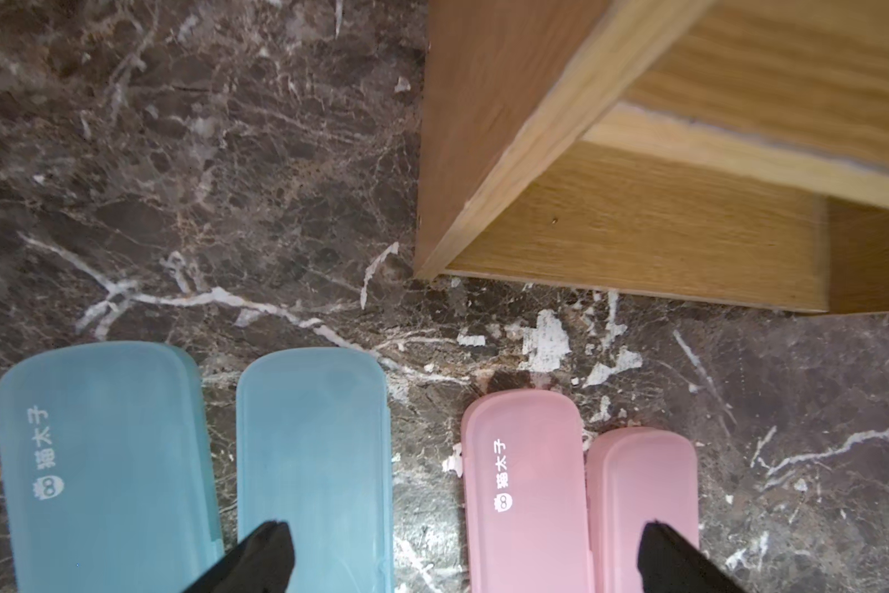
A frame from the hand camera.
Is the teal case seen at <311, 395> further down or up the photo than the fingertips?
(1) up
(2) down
1
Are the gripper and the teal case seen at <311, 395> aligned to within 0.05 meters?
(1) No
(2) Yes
1
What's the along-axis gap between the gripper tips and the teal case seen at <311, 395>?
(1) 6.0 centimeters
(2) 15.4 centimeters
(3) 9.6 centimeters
3
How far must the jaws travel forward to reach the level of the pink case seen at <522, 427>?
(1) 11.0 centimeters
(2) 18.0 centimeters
1
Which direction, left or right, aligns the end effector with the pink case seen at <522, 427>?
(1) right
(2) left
1
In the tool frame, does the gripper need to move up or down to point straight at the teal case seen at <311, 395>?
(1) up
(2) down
2
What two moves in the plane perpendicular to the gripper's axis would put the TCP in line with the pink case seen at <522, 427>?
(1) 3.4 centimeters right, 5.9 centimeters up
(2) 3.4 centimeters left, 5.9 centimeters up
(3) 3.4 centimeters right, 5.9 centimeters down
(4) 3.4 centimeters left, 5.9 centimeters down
3
